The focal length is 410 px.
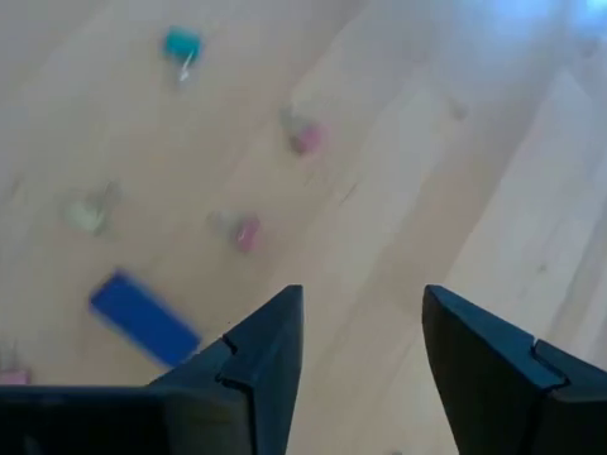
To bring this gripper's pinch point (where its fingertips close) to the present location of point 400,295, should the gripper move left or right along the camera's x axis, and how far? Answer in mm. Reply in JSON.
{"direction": "right", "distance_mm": 44}

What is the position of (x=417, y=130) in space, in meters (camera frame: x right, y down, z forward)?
(0.071, -0.060, 0.252)

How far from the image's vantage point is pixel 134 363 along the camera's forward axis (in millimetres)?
183

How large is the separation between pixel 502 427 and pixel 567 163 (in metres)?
0.31

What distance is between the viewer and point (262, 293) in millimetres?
208

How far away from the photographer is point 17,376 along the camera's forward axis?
0.546ft

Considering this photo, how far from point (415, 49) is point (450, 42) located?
0.03 m

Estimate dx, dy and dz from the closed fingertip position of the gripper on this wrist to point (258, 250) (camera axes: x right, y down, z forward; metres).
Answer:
(-0.036, -0.008, 0.100)

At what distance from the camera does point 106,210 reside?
18.4 cm

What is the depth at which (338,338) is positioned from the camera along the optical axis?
0.22 m

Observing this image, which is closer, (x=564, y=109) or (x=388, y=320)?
(x=388, y=320)

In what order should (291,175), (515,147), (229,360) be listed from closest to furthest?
1. (229,360)
2. (291,175)
3. (515,147)

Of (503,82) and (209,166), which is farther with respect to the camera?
(503,82)

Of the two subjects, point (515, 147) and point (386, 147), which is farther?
point (515, 147)

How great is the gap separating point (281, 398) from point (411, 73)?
0.750 ft

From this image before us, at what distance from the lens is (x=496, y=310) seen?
0.27 m

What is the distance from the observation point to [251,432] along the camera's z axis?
61mm

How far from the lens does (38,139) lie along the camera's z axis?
17.6 centimetres

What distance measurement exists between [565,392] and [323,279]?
0.559 feet

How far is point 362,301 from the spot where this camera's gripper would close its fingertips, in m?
0.12

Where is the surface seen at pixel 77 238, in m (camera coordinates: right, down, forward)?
(-0.098, 0.005, 0.179)

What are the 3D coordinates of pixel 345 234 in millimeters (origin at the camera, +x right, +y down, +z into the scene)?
(24, 4, 228)

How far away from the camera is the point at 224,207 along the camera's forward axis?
0.669 ft

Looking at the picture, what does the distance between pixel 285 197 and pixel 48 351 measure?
4.97 inches

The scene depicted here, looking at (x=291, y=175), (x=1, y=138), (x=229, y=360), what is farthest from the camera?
(x=291, y=175)

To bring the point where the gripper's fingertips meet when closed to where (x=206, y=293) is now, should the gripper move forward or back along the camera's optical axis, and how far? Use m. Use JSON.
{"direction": "forward", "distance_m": 0.088}

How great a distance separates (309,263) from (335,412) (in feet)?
0.27
